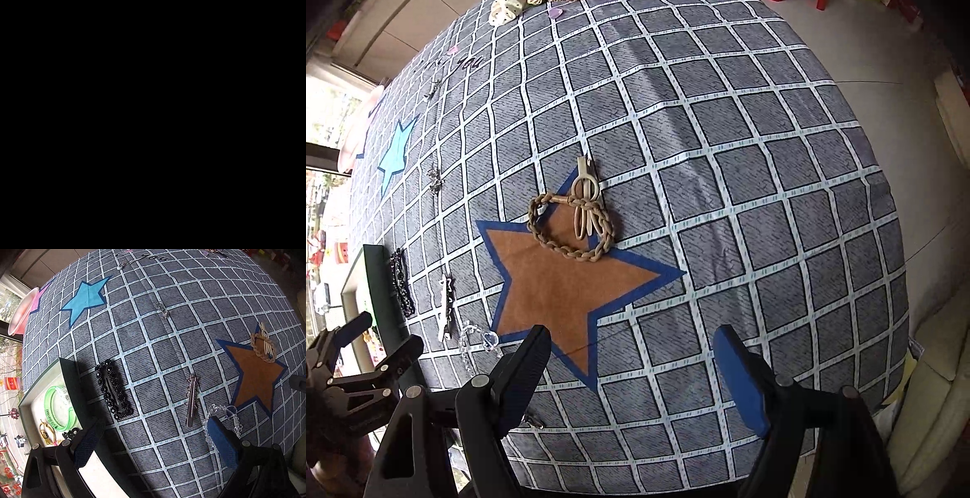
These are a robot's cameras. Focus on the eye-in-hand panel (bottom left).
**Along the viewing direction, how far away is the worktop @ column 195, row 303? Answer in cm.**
16.4 cm, roughly.

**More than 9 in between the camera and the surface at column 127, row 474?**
no

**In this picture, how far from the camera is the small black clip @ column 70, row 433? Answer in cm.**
About 14.6 cm.

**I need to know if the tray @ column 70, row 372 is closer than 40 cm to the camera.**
yes

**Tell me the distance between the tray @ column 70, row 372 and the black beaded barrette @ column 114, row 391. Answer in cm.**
That's roughly 7.7 cm.

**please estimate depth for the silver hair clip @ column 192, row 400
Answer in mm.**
145 mm or so.

